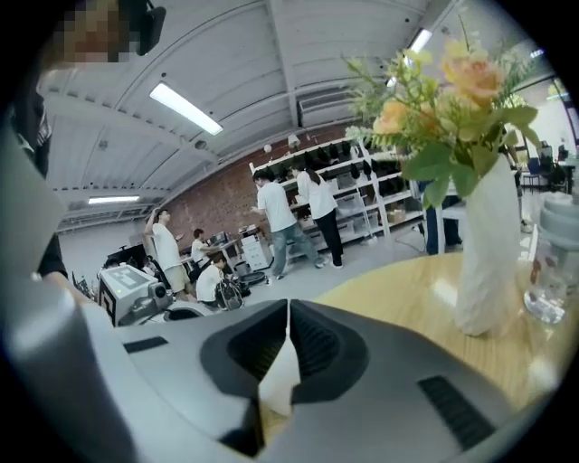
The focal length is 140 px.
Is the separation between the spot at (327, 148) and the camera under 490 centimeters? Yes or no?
Yes

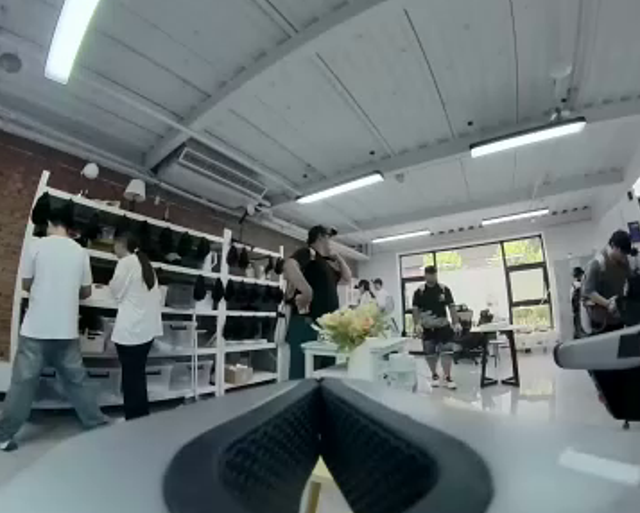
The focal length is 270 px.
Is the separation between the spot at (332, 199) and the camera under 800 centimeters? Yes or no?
Yes

